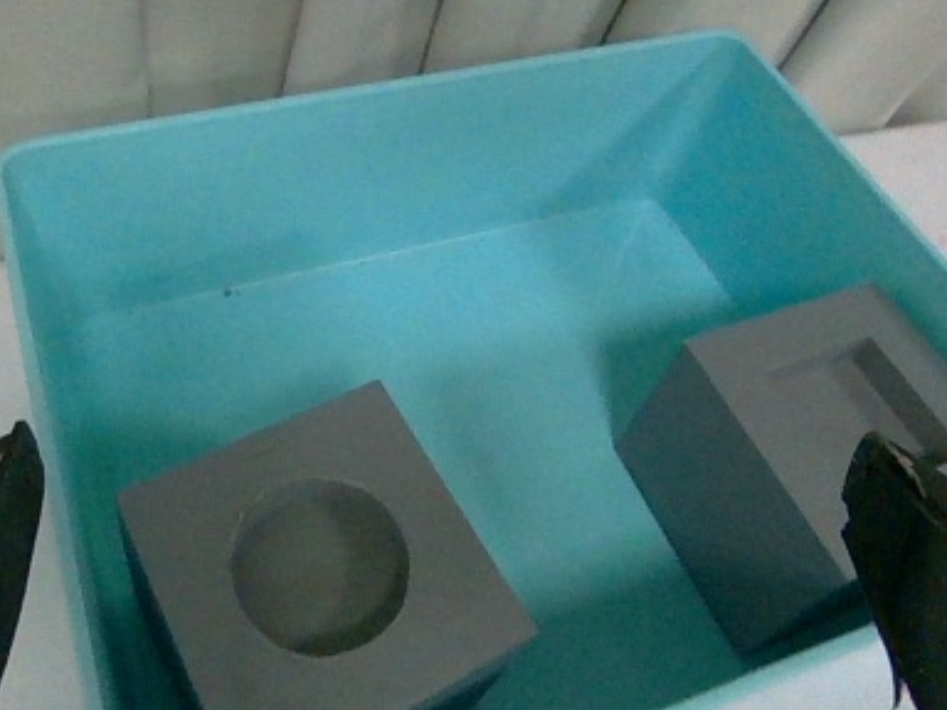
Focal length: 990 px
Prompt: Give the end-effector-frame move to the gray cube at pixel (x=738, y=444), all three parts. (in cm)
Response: Right: 12.6 cm, then down: 15.3 cm, then forward: 17.0 cm

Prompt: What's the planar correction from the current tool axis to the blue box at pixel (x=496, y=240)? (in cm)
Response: Right: 6.9 cm, then down: 16.7 cm

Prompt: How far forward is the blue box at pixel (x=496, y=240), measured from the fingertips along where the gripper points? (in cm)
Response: ~32.9 cm

